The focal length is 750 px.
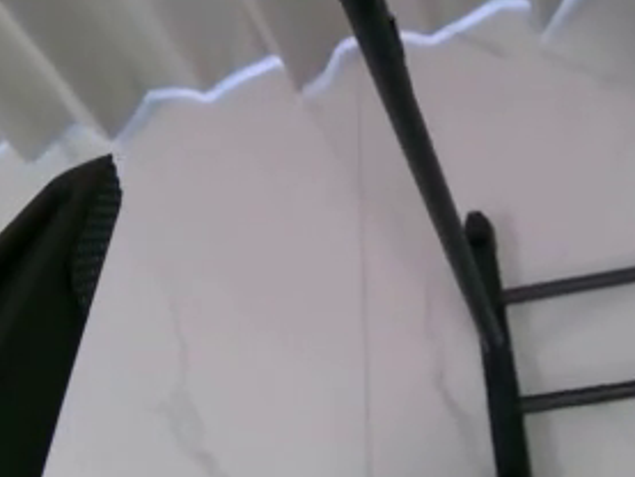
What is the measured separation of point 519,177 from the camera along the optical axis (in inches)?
41.35

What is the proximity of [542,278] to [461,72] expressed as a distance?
0.413m

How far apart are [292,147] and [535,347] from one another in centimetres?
53.1

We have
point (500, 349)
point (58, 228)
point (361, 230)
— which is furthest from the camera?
point (361, 230)

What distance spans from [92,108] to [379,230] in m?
0.613

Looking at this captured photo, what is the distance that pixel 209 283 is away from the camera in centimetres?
113.3

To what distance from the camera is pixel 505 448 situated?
2.692 ft

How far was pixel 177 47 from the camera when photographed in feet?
4.295

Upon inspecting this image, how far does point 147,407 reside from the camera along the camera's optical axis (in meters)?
1.050

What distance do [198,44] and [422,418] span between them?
0.769 meters

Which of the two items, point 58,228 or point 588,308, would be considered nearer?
point 58,228

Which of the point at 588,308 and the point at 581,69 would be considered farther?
the point at 581,69

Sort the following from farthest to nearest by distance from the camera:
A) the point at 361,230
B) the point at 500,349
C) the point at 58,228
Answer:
the point at 361,230
the point at 500,349
the point at 58,228

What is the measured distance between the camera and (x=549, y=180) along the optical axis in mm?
1031

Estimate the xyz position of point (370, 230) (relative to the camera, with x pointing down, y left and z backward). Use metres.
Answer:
(-0.012, -0.077, -1.088)

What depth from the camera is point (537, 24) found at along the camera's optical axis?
1188 millimetres

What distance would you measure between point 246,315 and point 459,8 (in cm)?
62.4

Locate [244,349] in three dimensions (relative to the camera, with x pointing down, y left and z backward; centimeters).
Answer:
(15.4, 10.1, -104.8)

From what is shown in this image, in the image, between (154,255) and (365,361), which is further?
(154,255)

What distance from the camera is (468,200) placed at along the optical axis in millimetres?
1051

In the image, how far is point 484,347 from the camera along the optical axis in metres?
0.867

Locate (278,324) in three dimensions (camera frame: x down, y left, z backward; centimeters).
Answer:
(11.9, 5.4, -105.1)

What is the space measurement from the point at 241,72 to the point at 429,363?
0.684 meters
